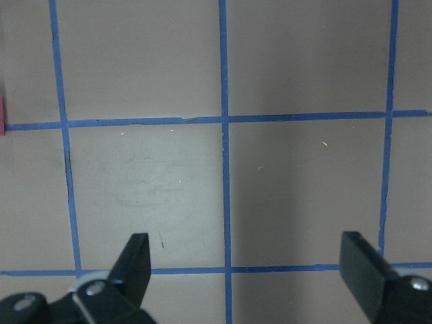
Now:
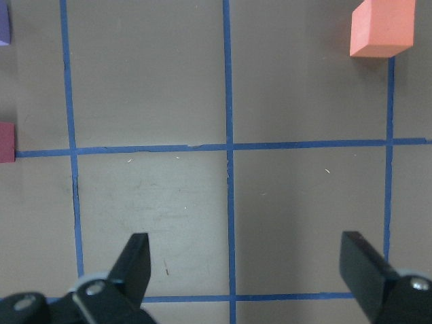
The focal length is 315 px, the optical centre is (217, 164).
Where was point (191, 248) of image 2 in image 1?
[187, 222]
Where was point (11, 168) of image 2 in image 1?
[1, 141]
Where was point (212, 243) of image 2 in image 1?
[207, 217]
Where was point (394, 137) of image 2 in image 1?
[394, 109]
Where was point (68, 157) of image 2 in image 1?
[59, 130]
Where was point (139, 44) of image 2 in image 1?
[130, 11]
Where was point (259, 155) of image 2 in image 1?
[255, 127]
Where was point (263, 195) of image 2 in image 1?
[259, 168]
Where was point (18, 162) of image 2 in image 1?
[8, 135]
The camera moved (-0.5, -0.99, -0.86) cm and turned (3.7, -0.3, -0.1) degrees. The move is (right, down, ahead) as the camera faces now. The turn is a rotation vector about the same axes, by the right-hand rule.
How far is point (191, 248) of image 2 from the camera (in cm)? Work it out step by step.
In image 1: (187, 222)
Lens distortion: small
With the camera's turn undone = (187, 222) rotated by (-3.7, 0.3, 0.1) degrees = (188, 243)
Shift in y = 243 − 248 = -5 px, too small to triangulate
Depth ≈ 49.1 cm
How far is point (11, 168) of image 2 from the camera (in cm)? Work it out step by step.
In image 1: (1, 141)
Lens distortion: small
With the camera's turn undone = (1, 141) rotated by (-3.7, 0.3, 0.1) degrees = (4, 161)
Shift in x = 4 − 11 = -7 px, too small to triangulate
Depth ≈ 49.1 cm
